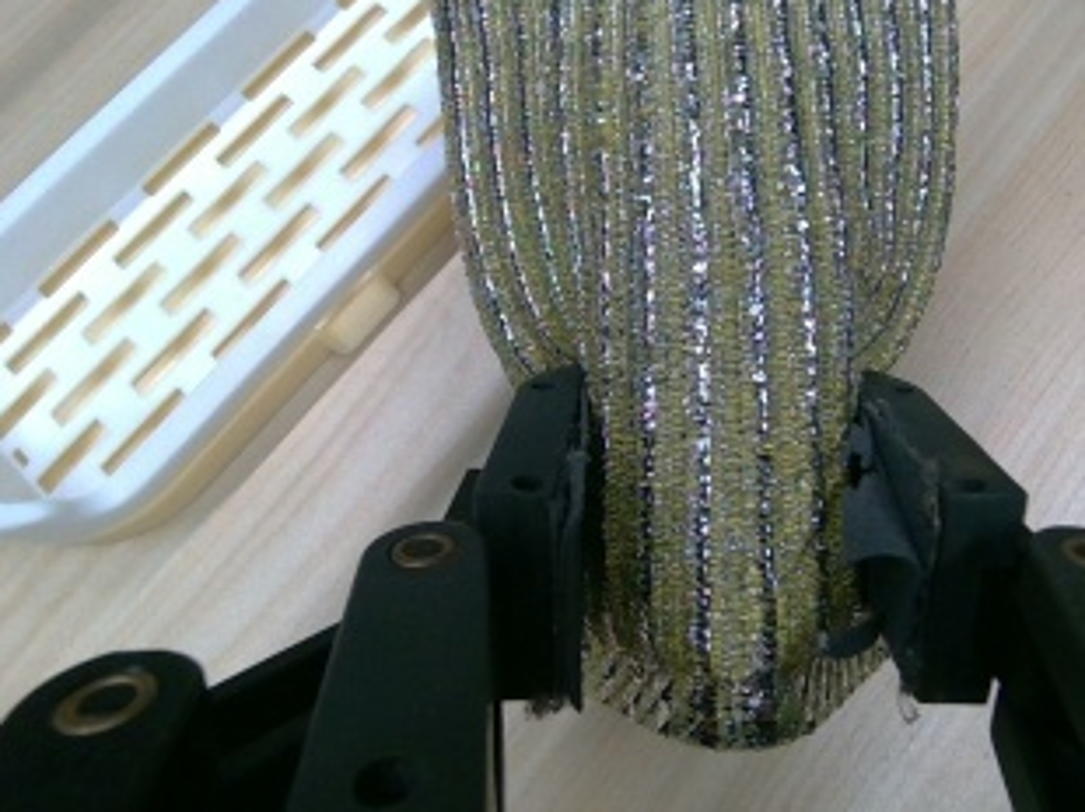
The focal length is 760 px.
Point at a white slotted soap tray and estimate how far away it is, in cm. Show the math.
Pixel: (190, 260)
Edge pixels: (69, 144), (291, 387)
Span in the image = sqrt((291 - 69)^2 + (387 - 144)^2) = 329 px
Actual span ≈ 7.1 cm
Distance = focal length * actual span / span in the image = 760 * 7.1 / 329 = 16.4 cm
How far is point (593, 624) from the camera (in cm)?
9.2
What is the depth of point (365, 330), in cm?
17.0
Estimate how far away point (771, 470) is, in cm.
8.6
